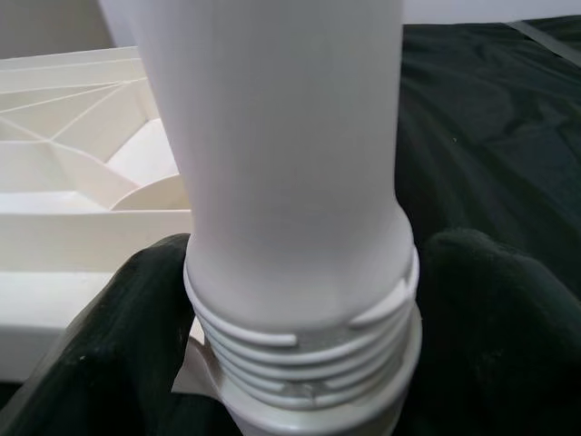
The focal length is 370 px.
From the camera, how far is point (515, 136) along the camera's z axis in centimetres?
26.1

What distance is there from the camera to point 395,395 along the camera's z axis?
0.236 feet

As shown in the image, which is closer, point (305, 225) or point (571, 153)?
point (305, 225)

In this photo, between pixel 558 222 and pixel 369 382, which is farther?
pixel 558 222

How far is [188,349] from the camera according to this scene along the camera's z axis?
8.3 cm

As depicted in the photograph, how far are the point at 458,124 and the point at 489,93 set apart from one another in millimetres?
75

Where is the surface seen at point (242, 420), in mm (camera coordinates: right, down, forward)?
(-9, 42, 73)

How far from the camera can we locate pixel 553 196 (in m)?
0.196

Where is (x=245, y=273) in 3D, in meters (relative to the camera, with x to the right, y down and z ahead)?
(-0.007, 0.010, 0.061)

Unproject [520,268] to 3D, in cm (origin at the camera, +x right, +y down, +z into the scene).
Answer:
(4.3, 1.1, 6.8)

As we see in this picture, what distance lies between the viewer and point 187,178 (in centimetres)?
6.2

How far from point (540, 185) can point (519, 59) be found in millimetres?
278

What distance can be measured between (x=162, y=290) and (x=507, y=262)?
65 millimetres

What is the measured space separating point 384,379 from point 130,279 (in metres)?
0.051

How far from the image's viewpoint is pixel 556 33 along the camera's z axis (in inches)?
19.01

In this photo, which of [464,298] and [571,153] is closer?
[464,298]

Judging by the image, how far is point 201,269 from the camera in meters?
0.067

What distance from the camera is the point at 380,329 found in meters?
0.063

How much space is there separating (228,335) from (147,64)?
1.84 inches

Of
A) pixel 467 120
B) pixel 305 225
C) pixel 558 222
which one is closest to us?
pixel 305 225

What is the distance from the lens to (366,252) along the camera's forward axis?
0.195 feet

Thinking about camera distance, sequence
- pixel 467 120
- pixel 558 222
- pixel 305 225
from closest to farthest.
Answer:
1. pixel 305 225
2. pixel 558 222
3. pixel 467 120

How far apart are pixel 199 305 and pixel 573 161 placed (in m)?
0.249
